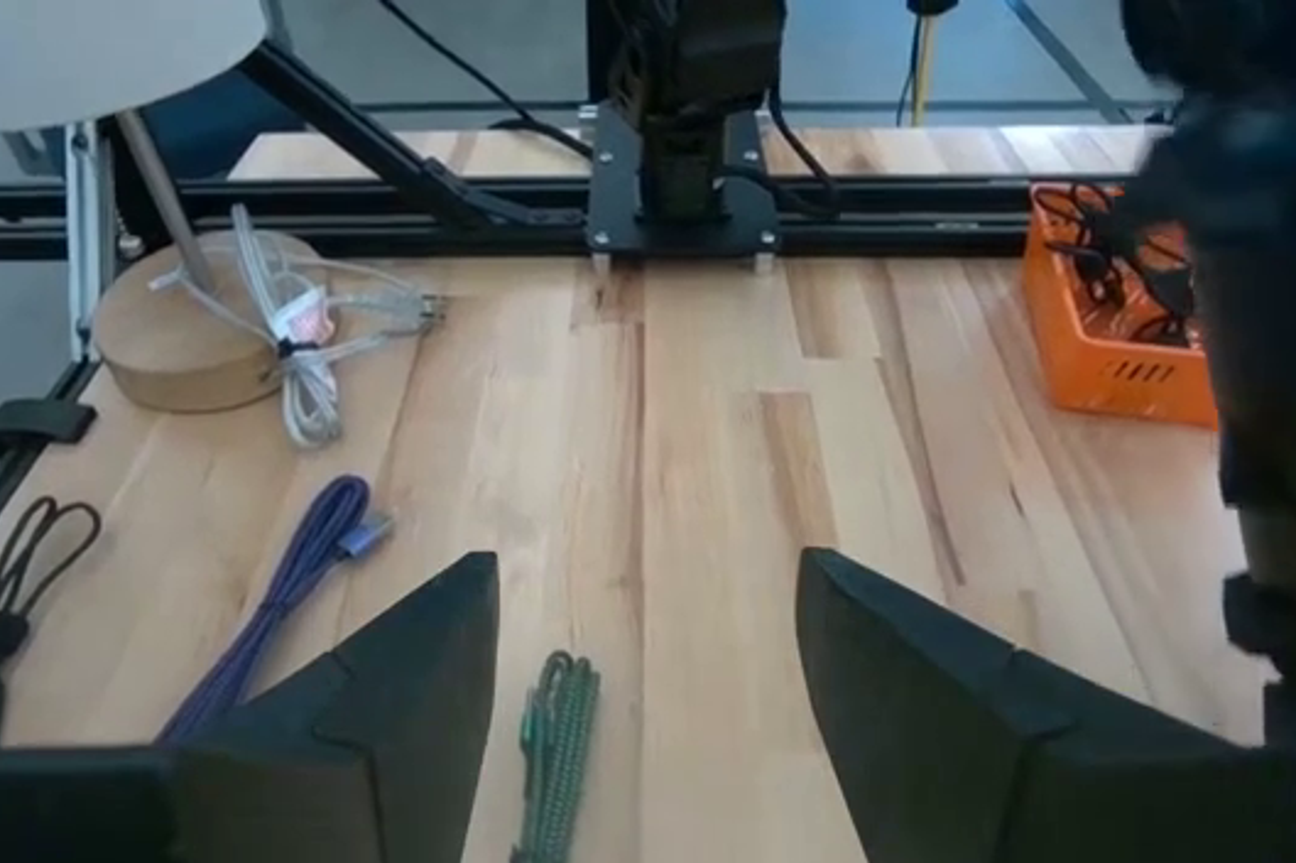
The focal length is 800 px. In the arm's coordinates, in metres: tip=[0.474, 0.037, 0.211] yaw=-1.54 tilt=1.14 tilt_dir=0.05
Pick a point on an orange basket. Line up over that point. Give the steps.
Orange basket: pixel (1115, 376)
Spot straight below the gripper: below the picture
Error right in the picture ≈ 0.256 m
Error up in the picture ≈ 0.247 m
Picture right, in the arm's axes = (cos(yaw), sin(yaw)) = (cos(-1.54), sin(-1.54)) = (0.031, -1.000)
Picture up, in the arm's axes = (-sin(yaw), cos(yaw)) = (1.000, 0.031)
Move = error right × picture right + error up × picture up = 0.256 × (0.031, -1.000) + 0.247 × (1.000, 0.031) = (0.255, -0.248) m
Goal = tip + move = (0.474, 0.037) + (0.255, -0.248) = (0.729, -0.211) m
Length of the move = √(0.255² + (-0.248)²) = 0.356 m
Lined up to begin with (within 0.02 m)? 0.356 ≥ 0.02, so no
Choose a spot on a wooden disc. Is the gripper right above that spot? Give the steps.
Wooden disc: pixel (189, 366)
Spot straight below the gripper: below the picture
Error right in the picture ≈ -0.232 m
Error up in the picture ≈ 0.272 m
Picture right, in the arm's axes = (cos(yaw), sin(yaw)) = (cos(-1.54), sin(-1.54)) = (0.031, -1.000)
Picture up, in the arm's axes = (-sin(yaw), cos(yaw)) = (1.000, 0.031)
Move = error right × picture right + error up × picture up = -0.232 × (0.031, -1.000) + 0.272 × (1.000, 0.031) = (0.265, 0.240) m
Goal = tip + move = (0.474, 0.037) + (0.265, 0.240) = (0.739, 0.277) m
Length of the move = √(0.265² + 0.240²) = 0.358 m
Lined up (within 0.02 m)? 0.358 ≥ 0.02, so no
